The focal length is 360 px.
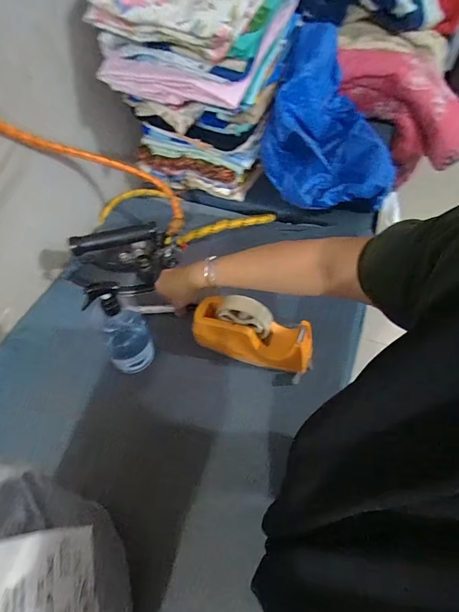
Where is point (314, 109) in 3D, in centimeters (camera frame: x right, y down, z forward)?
(20.6, -47.7, 86.1)

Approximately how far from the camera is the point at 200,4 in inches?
20.90

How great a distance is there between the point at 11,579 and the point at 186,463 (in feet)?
1.157

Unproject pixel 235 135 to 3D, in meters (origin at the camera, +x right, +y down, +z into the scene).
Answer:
(0.012, -0.351, 0.729)

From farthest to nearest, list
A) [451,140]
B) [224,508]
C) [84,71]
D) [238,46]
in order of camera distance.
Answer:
[451,140]
[84,71]
[238,46]
[224,508]

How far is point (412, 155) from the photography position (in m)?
1.151

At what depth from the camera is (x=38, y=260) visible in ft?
2.222

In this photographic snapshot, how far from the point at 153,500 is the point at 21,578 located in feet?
1.081

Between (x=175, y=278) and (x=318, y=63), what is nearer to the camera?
(x=175, y=278)

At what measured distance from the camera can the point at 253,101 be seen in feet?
2.228

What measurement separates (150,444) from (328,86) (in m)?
0.911

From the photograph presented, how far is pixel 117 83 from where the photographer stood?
2.081ft

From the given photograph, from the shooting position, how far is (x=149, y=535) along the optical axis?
0.469 meters

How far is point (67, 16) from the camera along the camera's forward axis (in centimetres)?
55.8

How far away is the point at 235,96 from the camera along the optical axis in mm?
633

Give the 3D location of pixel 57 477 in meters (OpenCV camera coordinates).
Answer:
(-0.241, 0.240, 0.497)

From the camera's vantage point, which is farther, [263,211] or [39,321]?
[263,211]

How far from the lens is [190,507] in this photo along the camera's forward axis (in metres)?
0.492

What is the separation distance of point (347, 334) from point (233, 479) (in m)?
0.293

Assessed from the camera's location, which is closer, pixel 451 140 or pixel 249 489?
pixel 249 489

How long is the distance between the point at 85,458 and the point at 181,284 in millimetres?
298

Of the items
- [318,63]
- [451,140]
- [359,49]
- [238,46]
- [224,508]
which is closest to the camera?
[224,508]

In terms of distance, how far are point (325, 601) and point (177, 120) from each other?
2.434ft
